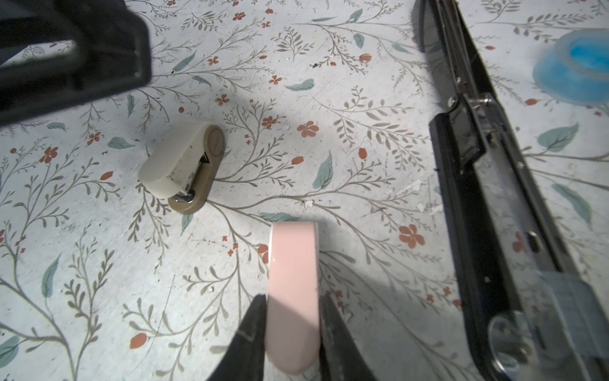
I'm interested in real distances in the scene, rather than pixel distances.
Measured point to point, pixel (314,106) and pixel (195,55) are 16 centimeters apart.
From the viewpoint, pixel (145,265) is farther than pixel (148,351) by approximately 2 centimeters.
Out of pixel (399,262) and pixel (195,55), closest to the camera is pixel (399,262).
The camera sees pixel (283,170) at a depth of 16 centimeters.
Between pixel (262,182) and pixel (314,106), the nearer to the camera turns out to be pixel (262,182).
The distance separating pixel (262,182) and pixel (145,265) is roughly 10 centimeters.
